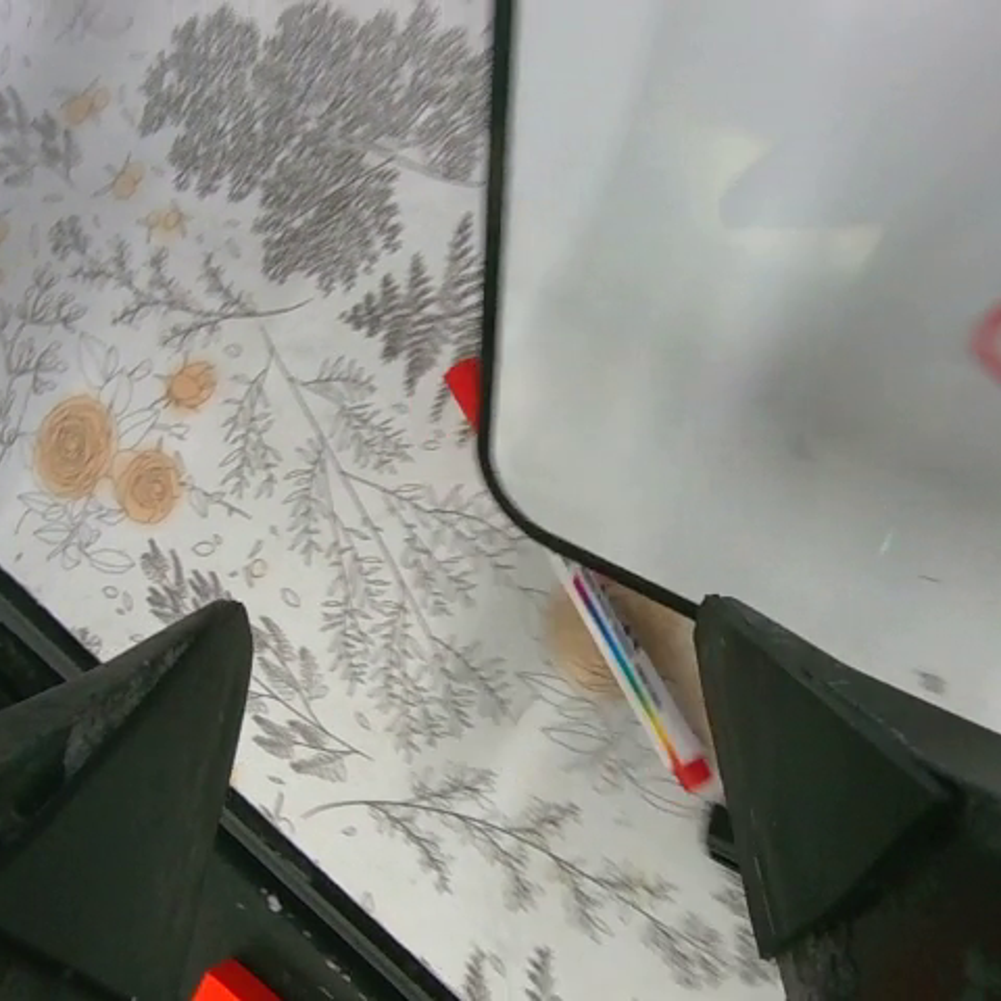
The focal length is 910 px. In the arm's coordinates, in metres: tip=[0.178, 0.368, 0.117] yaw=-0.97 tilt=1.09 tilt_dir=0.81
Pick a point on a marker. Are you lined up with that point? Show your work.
Marker: at (635, 672)
Spot straight below the gripper: (625, 642)
Offset right in the image ≈ 0.002 m
Offset up in the image ≈ -0.008 m
Image right, in the arm's axes = (cos(yaw), sin(yaw)) = (cos(-0.97), sin(-0.97)) = (0.565, -0.825)
Image up, in the arm's axes = (-sin(yaw), cos(yaw)) = (0.825, 0.565)
Move = offset right · image right + offset up · image up = 0.002 · (0.565, -0.825) + (-0.008) · (0.825, 0.565) = (-0.005, -0.006) m
Goal = tip + move = (0.178, 0.368) + (-0.005, -0.006) = (0.173, 0.362) m
Length of the move = √((-0.005)² + (-0.006)²) = 0.008 m
Lined up (within 0.02 m)? 0.008 < 0.02, so yes
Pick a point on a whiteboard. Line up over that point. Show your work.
Whiteboard: at (924, 334)
Spot straight below the gripper: (625, 642)
Offset right in the image ≈ 0.074 m
Offset up in the image ≈ 0.049 m
Image right, in the arm's axes = (cos(yaw), sin(yaw)) = (cos(-0.97), sin(-0.97)) = (0.565, -0.825)
Image up, in the arm's axes = (-sin(yaw), cos(yaw)) = (0.825, 0.565)
Move = offset right · image right + offset up · image up = 0.074 · (0.565, -0.825) + 0.049 · (0.825, 0.565) = (0.082, -0.033) m
Goal = tip + move = (0.178, 0.368) + (0.082, -0.033) = (0.260, 0.335) m
Length of the move = √(0.082² + (-0.033)²) = 0.088 m
Lined up already (within 0.02 m)? 0.088 ≥ 0.02, so no
